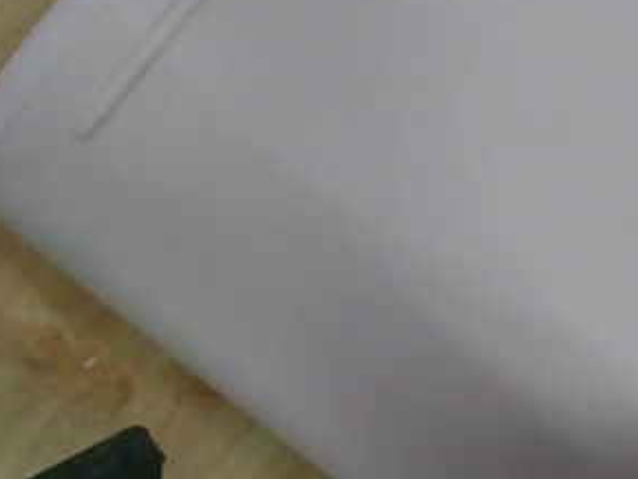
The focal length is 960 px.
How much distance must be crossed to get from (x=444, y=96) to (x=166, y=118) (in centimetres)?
3.8

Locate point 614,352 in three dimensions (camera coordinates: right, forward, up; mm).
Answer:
(44, 138, -17)

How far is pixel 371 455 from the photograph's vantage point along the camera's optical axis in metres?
0.139

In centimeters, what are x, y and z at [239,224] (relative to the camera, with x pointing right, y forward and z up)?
(-1.0, 13.6, 0.2)

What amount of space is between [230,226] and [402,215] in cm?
2.4

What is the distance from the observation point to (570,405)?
0.454ft

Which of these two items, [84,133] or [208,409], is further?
[208,409]

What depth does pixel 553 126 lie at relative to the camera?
0.441 feet

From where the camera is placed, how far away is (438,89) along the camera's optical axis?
134mm

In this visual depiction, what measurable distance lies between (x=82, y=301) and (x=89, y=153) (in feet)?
0.303

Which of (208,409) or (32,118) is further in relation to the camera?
(208,409)

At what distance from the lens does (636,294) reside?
137 millimetres

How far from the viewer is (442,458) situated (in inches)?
5.48

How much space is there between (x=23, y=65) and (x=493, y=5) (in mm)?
64

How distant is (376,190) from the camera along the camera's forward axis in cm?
13.5

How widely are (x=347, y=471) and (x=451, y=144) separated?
5.0cm

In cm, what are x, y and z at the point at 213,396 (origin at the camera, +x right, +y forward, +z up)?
(-2.4, 22.3, -3.6)

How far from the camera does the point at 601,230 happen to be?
136 mm

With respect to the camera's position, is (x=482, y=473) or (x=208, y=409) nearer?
(x=482, y=473)

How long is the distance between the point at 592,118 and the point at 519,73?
0.040 ft

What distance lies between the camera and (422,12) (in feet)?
0.436
